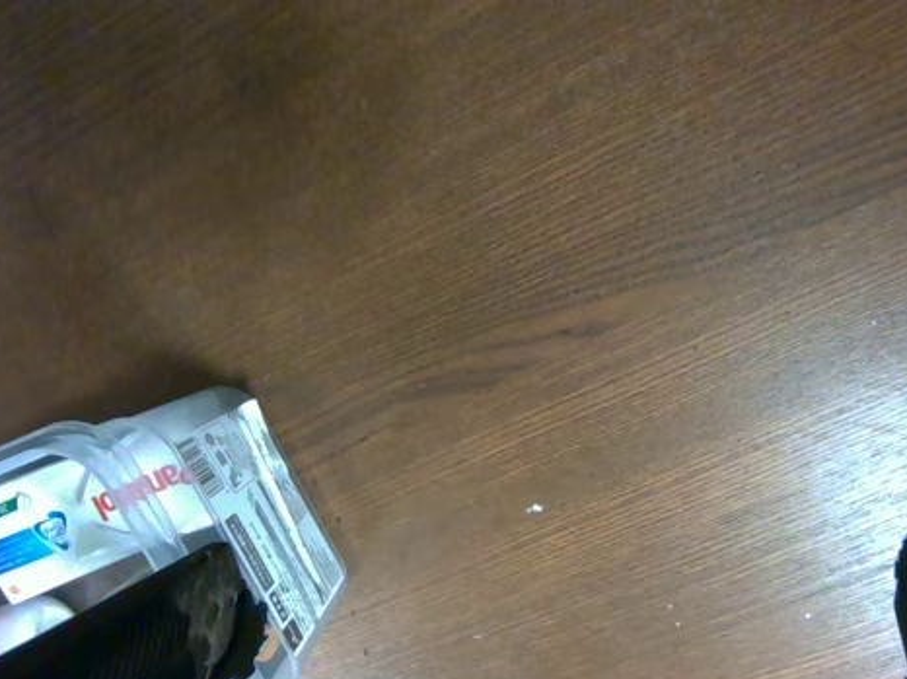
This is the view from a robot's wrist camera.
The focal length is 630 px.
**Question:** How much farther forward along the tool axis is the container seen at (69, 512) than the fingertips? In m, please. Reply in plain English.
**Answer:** Moving straight along its axis, the tool tip reaches the level of the container seen at (69, 512) after 0.137m.

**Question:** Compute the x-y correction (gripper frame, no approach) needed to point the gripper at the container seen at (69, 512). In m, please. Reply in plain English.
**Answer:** In the gripper frame, pointing the fingers straight at the container seen at (69, 512) calls for a shift of 0.201m to the left and 0.101m down.

